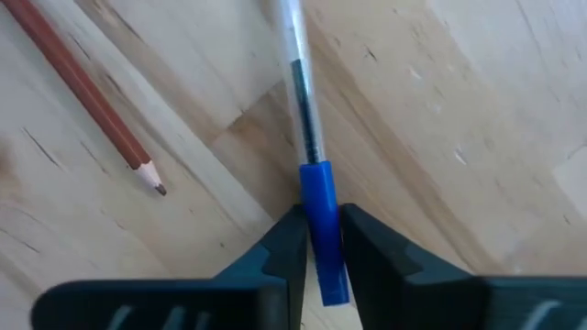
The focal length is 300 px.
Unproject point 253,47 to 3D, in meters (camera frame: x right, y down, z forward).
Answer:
(-0.015, -0.038, 0.096)

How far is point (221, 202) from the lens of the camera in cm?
10.6

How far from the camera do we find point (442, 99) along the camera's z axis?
0.328 ft

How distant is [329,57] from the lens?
9.7cm

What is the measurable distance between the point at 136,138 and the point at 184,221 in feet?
0.110

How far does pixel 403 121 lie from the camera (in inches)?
3.98

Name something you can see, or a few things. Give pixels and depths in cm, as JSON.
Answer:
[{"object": "brown pencil", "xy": [92, 96], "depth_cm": 9.8}, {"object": "pen", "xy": [298, 74], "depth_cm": 9.6}]

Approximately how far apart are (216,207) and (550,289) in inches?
3.66

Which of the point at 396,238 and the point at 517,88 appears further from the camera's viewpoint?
the point at 517,88

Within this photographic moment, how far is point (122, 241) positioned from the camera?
0.109m

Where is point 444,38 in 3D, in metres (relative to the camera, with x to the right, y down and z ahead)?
(0.047, -0.042, 0.096)

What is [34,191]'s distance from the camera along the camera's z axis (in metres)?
0.105

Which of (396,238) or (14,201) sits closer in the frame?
(396,238)

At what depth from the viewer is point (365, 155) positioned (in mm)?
103

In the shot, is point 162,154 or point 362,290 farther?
point 162,154

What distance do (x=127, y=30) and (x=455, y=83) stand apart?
0.109 m

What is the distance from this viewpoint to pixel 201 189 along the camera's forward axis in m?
0.105
